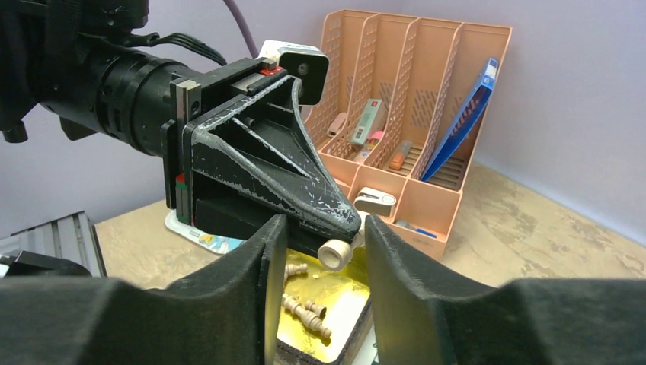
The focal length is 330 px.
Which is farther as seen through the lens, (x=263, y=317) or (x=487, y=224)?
(x=487, y=224)

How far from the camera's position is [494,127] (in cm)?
68.6

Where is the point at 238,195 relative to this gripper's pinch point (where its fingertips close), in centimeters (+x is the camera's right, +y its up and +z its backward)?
(-4.3, 1.2, -1.2)

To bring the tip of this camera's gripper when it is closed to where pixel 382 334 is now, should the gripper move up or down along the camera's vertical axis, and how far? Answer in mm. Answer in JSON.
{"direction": "down", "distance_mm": 27}

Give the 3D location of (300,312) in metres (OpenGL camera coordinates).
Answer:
(-0.035, -0.153, -0.407)

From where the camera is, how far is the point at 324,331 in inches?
15.30

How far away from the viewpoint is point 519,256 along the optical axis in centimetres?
50.6

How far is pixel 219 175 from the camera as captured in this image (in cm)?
14.8

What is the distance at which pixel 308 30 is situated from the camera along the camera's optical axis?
651 mm

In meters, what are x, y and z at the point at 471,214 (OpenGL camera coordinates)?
(0.251, -0.048, -0.583)

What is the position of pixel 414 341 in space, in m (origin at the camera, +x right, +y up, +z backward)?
(0.016, -0.029, -0.062)

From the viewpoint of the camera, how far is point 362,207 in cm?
53.7

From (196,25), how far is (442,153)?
18.06 inches

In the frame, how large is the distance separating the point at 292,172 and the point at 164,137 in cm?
6.0

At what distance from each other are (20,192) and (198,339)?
24.87 inches

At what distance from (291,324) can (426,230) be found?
258 mm

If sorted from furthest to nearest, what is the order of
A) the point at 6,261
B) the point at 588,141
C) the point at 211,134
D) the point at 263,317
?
1. the point at 588,141
2. the point at 6,261
3. the point at 211,134
4. the point at 263,317

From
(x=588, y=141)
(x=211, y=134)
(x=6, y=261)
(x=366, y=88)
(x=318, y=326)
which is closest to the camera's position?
(x=211, y=134)

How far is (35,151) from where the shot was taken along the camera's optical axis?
1.582 ft

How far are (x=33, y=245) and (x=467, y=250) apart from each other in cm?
67.2

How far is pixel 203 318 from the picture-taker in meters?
0.049

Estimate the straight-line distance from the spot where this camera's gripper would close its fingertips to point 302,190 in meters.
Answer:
0.018

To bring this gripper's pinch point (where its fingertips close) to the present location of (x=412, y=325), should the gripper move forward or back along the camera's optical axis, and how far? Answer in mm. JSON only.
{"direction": "back", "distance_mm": 87}

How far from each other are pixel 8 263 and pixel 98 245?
0.262 meters

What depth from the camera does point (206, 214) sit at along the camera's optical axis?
0.537 feet

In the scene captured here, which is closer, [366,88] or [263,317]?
[263,317]
